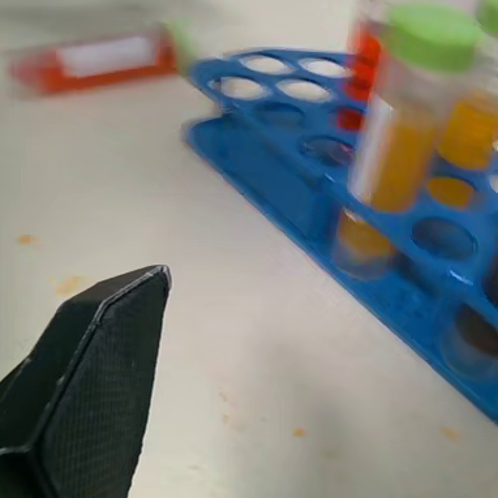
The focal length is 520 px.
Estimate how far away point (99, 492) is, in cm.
6.8
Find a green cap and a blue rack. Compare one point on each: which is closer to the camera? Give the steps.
Green cap: at (432, 37), depth ~ 17.6 cm
Blue rack: at (275, 144), depth ~ 25.1 cm
Depths: 17.6 < 25.1
Closer to the camera: green cap
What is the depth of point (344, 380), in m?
0.214
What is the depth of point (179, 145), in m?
0.311
